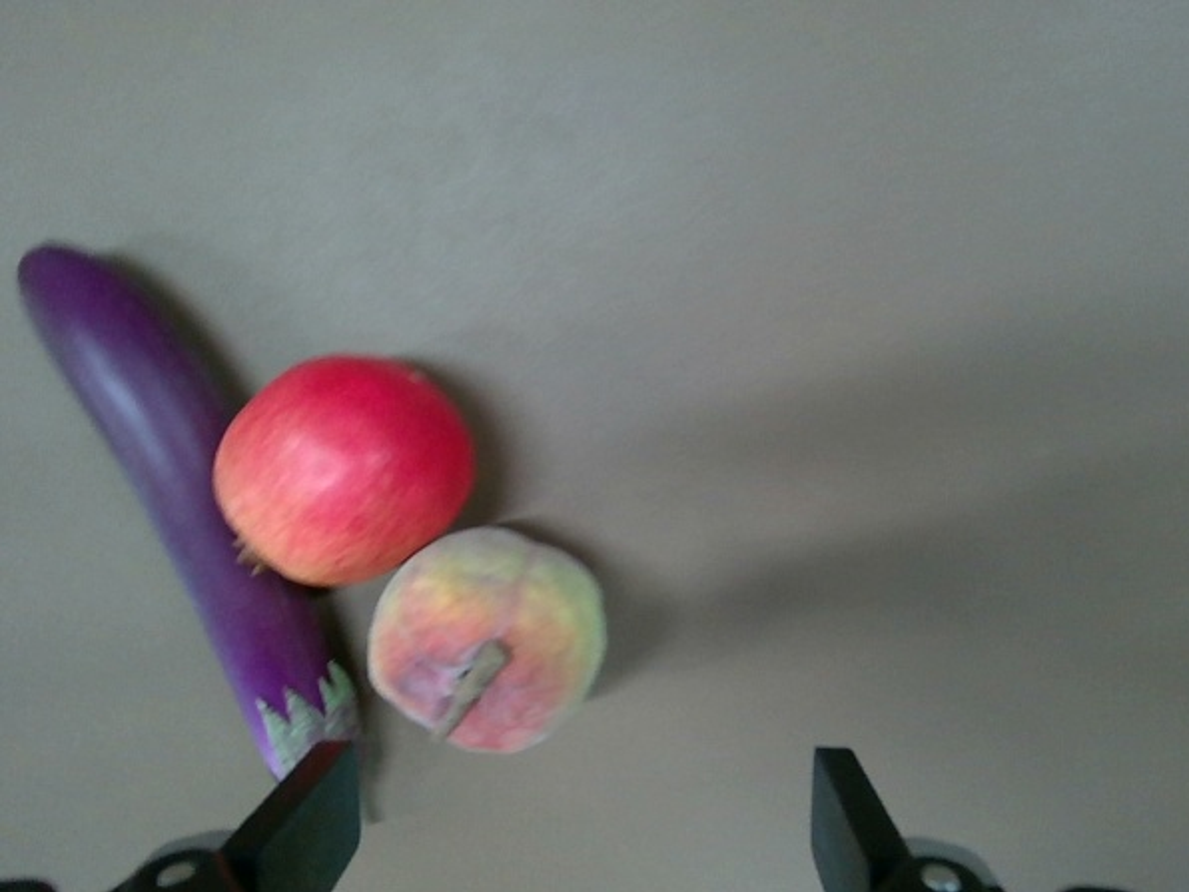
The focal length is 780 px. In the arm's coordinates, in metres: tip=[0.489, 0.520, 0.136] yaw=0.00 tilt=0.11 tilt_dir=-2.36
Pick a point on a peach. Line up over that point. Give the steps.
Peach: at (489, 633)
Where the gripper would land: (641, 564)
Error right in the image ~ -0.042 m
Error up in the image ~ 0.000 m
Image right, in the arm's axes = (cos(yaw), sin(yaw)) = (cos(0.00), sin(0.00)) = (1.000, 0.000)
Image up, in the arm's axes = (-sin(yaw), cos(yaw)) = (0.000, 1.000)
Move = error right * image right + error up * image up = -0.042 * (1.000, 0.000) + 0.000 * (0.000, 1.000) = (-0.042, 0.000) m
New position = tip + move = (0.489, 0.520) + (-0.042, 0.000) = (0.447, 0.520) m
Length of the move = sqrt((-0.042)**2 + 0.000**2) = 0.042 m
Lined up already (within 0.02 m)? 0.042 >= 0.02, so no
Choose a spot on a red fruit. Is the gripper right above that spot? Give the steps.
Red fruit: at (344, 467)
Where the gripper would land: (641, 564)
Error right in the image ~ -0.084 m
Error up in the image ~ 0.051 m
Image right, in the arm's axes = (cos(yaw), sin(yaw)) = (cos(0.00), sin(0.00)) = (1.000, 0.000)
Image up, in the arm's axes = (-sin(yaw), cos(yaw)) = (0.000, 1.000)
Move = error right * image right + error up * image up = -0.084 * (1.000, 0.000) + 0.051 * (0.000, 1.000) = (-0.084, 0.051) m
New position = tip + move = (0.489, 0.520) + (-0.084, 0.051) = (0.405, 0.571) m
Length of the move = sqrt((-0.084)**2 + 0.051**2) = 0.098 m
Lined up (within 0.02 m)? 0.098 >= 0.02, so no
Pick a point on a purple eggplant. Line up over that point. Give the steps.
Purple eggplant: at (162, 414)
Where the gripper would land: (641, 564)
Error right in the image ~ -0.162 m
Error up in the image ~ 0.064 m
Image right, in the arm's axes = (cos(yaw), sin(yaw)) = (cos(0.00), sin(0.00)) = (1.000, 0.000)
Image up, in the arm's axes = (-sin(yaw), cos(yaw)) = (0.000, 1.000)
Move = error right * image right + error up * image up = -0.162 * (1.000, 0.000) + 0.064 * (0.000, 1.000) = (-0.162, 0.064) m
New position = tip + move = (0.489, 0.520) + (-0.162, 0.064) = (0.327, 0.584) m
Length of the move = sqrt((-0.162)**2 + 0.064**2) = 0.174 m
Lined up already (within 0.02 m)? 0.174 >= 0.02, so no
